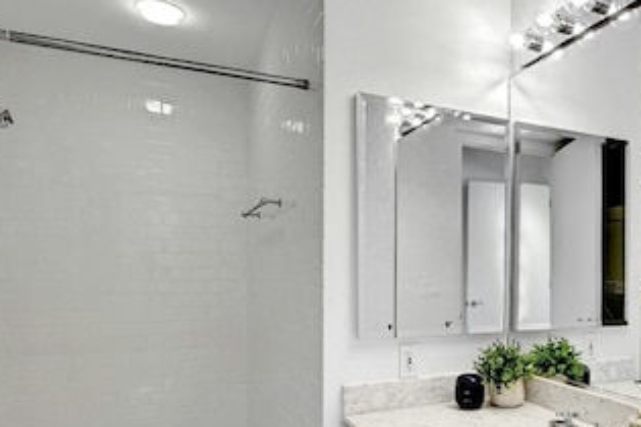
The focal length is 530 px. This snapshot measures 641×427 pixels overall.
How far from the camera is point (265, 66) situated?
286 cm

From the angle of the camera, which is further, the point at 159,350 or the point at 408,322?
the point at 159,350

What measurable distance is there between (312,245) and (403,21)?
2.69ft

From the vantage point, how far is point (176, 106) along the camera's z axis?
10.9 ft

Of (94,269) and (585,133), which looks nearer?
(585,133)

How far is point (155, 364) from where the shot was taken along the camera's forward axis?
10.4ft

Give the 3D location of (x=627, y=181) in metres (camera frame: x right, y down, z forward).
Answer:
(0.92, -0.10, 1.46)

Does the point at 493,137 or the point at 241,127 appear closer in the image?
the point at 493,137

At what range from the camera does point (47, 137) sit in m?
3.17

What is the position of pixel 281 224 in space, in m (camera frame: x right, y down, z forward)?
(-0.14, 0.06, 2.38)

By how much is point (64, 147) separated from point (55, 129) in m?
0.09

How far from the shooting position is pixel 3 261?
9.98ft

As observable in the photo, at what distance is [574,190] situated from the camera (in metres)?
1.69

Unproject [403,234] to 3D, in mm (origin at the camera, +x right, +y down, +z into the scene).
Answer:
(295, 77, 1798)

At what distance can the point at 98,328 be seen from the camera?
10.3ft

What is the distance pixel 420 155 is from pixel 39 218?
7.09ft

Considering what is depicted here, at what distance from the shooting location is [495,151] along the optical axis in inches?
74.8

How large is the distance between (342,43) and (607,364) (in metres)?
1.32

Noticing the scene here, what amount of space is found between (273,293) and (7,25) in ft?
5.70

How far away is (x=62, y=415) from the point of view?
3.03 m

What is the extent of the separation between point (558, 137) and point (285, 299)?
126cm
